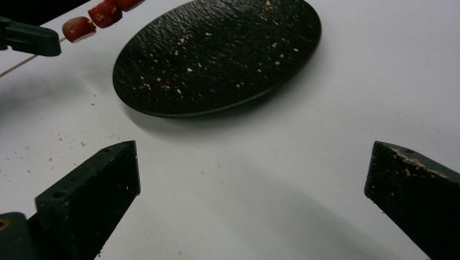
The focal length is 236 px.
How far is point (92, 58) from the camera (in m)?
0.317
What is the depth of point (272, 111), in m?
0.189
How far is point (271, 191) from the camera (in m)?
0.148
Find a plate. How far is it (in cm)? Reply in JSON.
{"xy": [217, 60], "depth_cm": 23.3}
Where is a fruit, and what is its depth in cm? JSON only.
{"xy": [78, 28], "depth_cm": 22.7}
